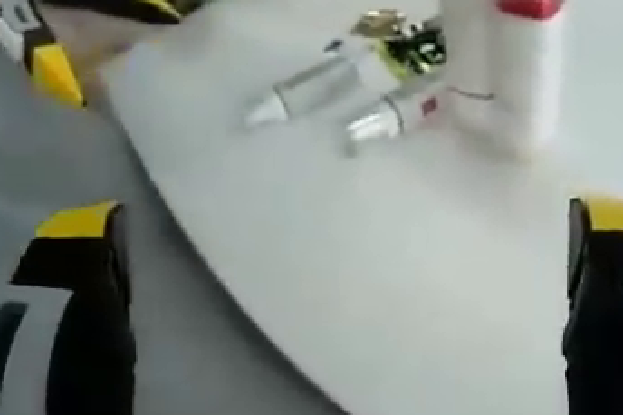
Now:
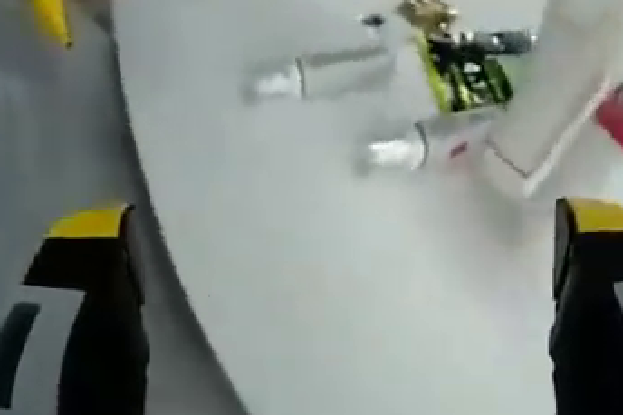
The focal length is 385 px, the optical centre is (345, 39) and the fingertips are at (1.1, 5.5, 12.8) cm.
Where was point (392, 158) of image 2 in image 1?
[370, 131]
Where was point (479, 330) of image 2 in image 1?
[491, 243]
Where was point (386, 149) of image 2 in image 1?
[363, 125]
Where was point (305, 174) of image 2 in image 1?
[304, 170]
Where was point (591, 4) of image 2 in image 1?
out of view
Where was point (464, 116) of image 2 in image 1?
[423, 77]
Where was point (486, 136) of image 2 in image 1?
[446, 84]
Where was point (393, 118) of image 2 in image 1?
[365, 105]
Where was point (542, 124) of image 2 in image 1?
[475, 45]
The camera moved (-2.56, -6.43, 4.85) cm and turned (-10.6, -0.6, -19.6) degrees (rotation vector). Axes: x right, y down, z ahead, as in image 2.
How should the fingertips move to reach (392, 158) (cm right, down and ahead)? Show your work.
Same point in image 1: (370, 131)
Lens distortion: small
Without the rotation = (370, 131) rotated by (10.6, 0.6, 19.6) degrees = (354, 63)
Shift in y = 63 - 158 = -95 px
Pixels from centre = 63 - 39 = 24 px
Depth = (focal length × move down - pixels from centre × move ahead) / shift = (385 × (-6.43) - 24 × 4.85) / (-95) = (-2475.55 - 116.4) / (-95) = -2591.95 / (-95) = 27.3 cm
Right of the camera ≈ 3.4 cm
Down from the camera ≈ 8.8 cm
From the fingertips = (right, down, depth) - fingertips = (3.4, 8.8, 27.3) - (1.1, 5.5, 12.8) = (2.3, 3.3, 14.5) cm
Would the fingertips close on that exact spot? no
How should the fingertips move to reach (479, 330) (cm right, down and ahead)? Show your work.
Same point in image 1: (491, 243)
Lens distortion: too large to triangulate
Depth by eye ≈ 17.7 cm
Right of the camera ≈ 8.2 cm
Down from the camera ≈ 18.0 cm
From the fingertips = (right, down, depth) - fingertips = (8.2, 18.0, 17.7) - (1.1, 5.5, 12.8) = (7.1, 12.5, 4.9) cm
Would the fingertips close on that exact spot? no
